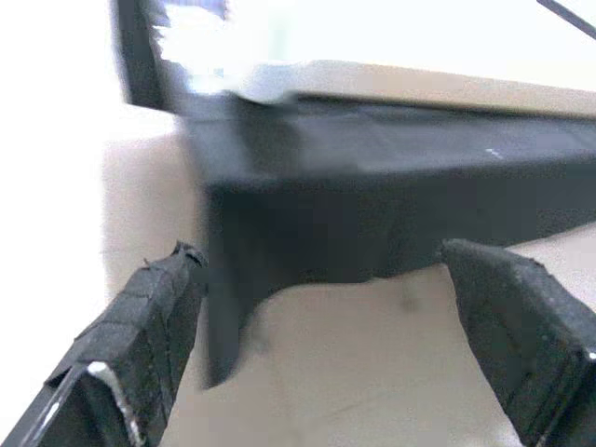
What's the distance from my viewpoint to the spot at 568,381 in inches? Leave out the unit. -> 2.4
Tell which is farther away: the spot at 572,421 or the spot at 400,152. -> spot at 400,152
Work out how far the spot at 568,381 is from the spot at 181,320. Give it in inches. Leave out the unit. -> 2.8
